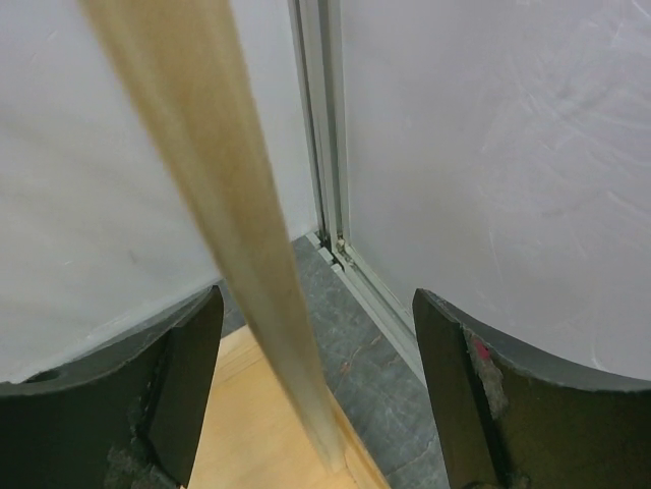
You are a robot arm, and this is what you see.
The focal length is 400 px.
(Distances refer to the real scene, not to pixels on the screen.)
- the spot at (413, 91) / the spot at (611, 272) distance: 163 mm
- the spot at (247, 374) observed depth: 386 mm
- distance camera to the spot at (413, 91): 271 mm
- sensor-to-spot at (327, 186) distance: 439 mm
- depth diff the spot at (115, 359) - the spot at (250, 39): -222 mm
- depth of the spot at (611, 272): 200 mm
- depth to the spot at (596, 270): 207 mm
